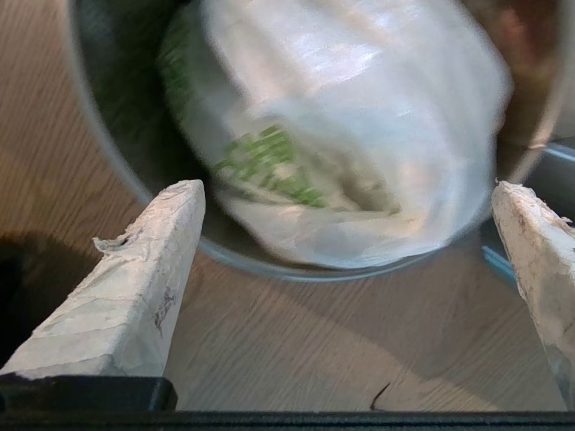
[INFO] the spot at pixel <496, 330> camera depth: 21.3 inches
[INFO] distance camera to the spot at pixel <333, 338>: 21.1 inches
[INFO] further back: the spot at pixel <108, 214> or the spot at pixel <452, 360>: the spot at pixel <452, 360>
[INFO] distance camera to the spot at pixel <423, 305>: 20.7 inches
